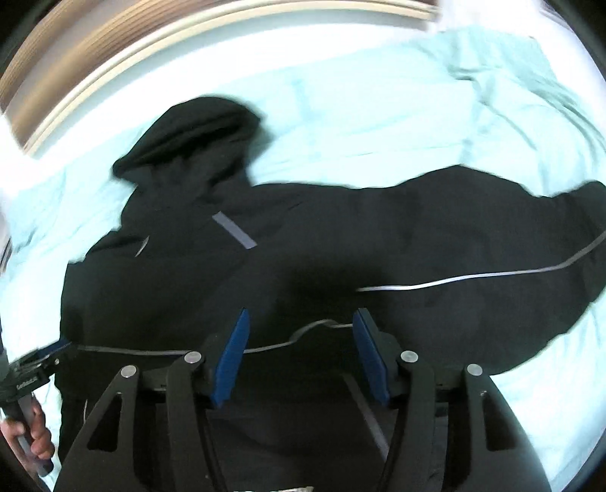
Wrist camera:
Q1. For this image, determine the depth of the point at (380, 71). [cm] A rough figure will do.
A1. 36

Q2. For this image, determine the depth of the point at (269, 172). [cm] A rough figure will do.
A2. 33

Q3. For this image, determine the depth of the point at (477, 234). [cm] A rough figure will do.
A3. 19

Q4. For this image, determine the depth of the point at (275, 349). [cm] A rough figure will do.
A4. 20

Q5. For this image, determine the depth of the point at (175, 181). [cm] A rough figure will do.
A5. 32

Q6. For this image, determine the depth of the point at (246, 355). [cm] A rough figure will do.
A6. 20

